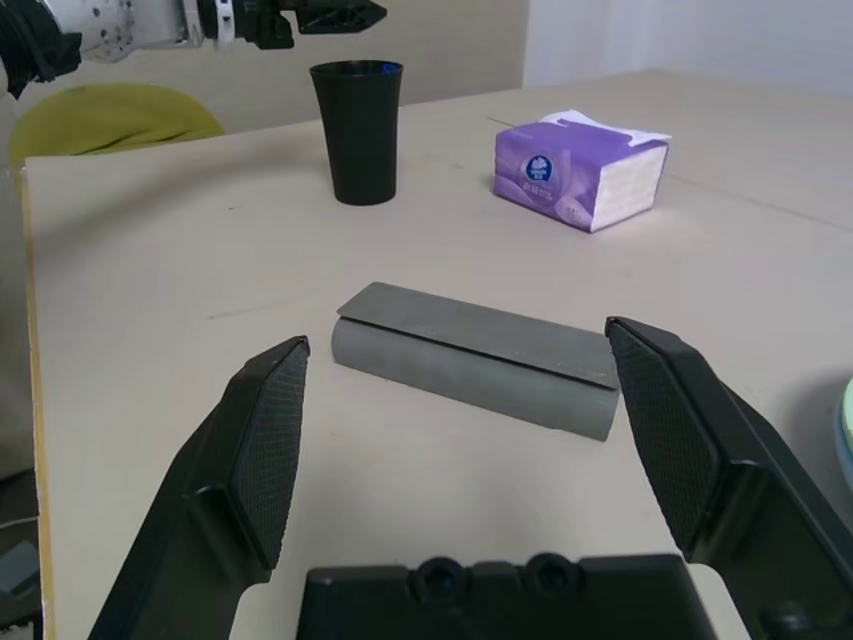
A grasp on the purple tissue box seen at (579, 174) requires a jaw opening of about 0.09 metres.
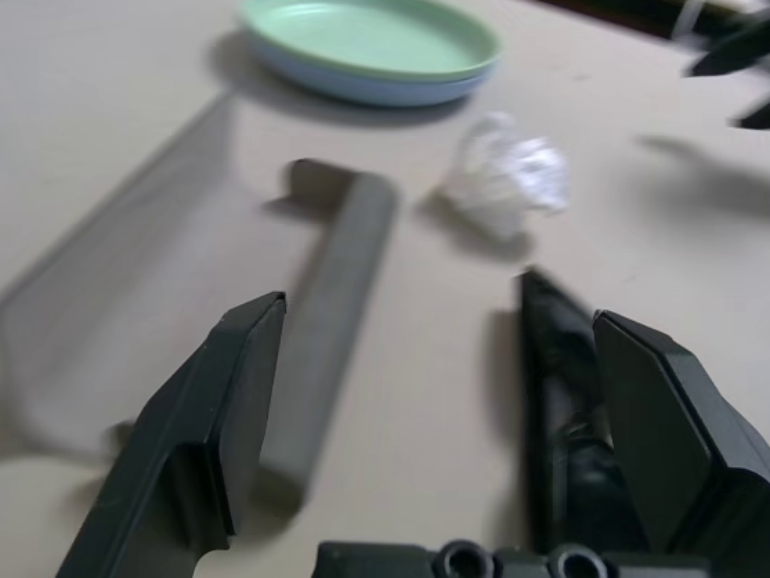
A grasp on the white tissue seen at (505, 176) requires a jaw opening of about 0.06 metres.
